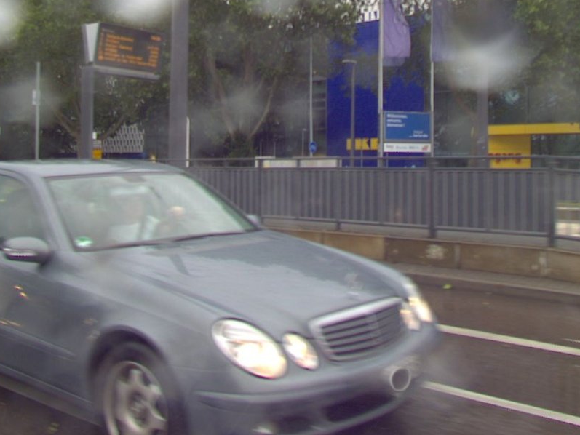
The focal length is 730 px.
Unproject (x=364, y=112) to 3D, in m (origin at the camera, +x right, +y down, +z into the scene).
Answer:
(7.05, -9.80, 68.75)

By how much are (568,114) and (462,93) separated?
824cm

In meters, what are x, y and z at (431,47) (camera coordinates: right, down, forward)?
(7.64, -8.97, 38.89)

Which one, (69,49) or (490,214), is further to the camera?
(69,49)

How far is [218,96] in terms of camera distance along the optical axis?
177ft

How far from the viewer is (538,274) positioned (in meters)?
7.81

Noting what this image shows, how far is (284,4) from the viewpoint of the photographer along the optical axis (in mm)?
34807

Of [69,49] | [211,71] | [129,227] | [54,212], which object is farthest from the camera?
[69,49]

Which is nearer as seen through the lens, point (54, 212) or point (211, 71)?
point (54, 212)

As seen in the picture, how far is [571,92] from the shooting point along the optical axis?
115 feet

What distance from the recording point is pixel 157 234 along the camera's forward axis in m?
5.21

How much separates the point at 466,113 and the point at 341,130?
2923 centimetres

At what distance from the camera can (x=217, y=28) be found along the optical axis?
3887 cm

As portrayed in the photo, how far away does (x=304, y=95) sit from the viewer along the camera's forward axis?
156 ft

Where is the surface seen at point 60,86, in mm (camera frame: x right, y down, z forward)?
(-17786, -9919, 55293)

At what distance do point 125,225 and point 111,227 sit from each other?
0.37ft

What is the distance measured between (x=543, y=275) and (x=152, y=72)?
9583 millimetres

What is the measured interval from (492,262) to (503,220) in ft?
1.58

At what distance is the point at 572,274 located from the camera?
7561 mm

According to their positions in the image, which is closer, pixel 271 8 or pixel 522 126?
pixel 271 8

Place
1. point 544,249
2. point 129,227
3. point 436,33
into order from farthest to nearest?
point 436,33 → point 544,249 → point 129,227

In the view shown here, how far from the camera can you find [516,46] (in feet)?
121

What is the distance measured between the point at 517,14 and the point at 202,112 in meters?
32.7
